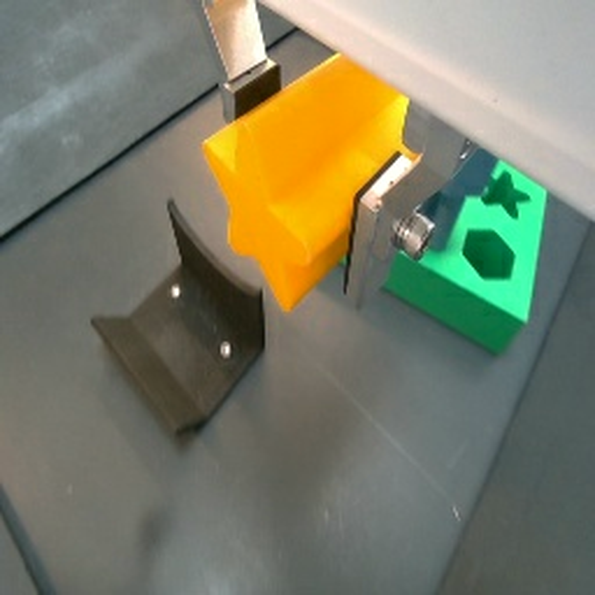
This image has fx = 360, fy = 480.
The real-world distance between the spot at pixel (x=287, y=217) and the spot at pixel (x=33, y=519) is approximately 30.4 centimetres.
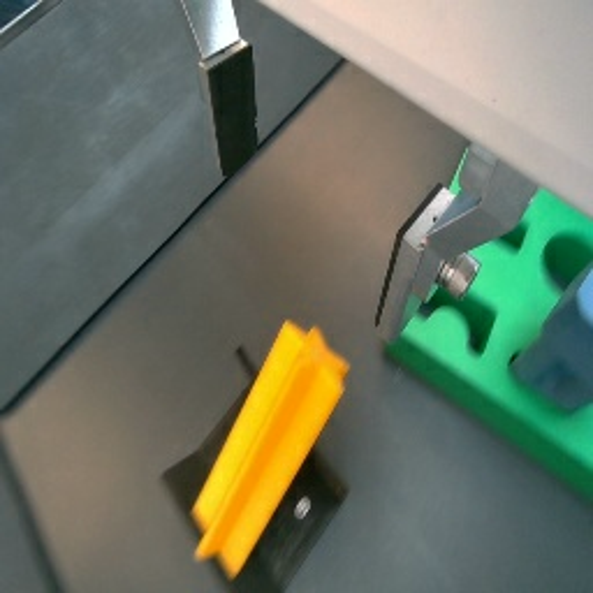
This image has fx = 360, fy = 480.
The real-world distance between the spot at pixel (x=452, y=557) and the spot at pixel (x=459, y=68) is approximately 32.1 centimetres.
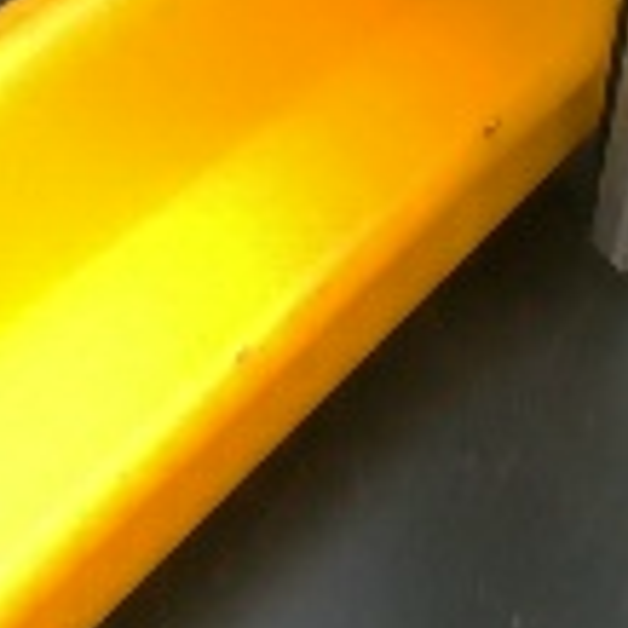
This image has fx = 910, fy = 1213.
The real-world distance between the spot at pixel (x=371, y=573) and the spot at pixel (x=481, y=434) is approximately 2.2 centimetres.
